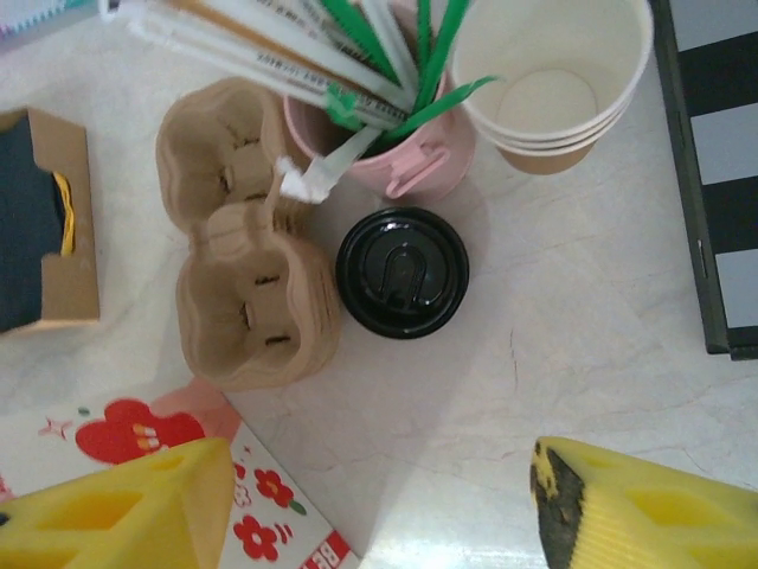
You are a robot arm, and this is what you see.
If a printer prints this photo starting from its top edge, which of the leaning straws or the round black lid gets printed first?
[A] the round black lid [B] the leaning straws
[B] the leaning straws

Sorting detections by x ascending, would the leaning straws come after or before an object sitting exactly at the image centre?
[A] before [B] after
[A] before

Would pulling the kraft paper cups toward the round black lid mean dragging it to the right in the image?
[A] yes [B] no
[B] no

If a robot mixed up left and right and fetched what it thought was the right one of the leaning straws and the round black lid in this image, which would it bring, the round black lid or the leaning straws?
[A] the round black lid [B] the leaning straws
[B] the leaning straws

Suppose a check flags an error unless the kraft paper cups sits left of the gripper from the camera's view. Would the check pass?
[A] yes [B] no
[B] no

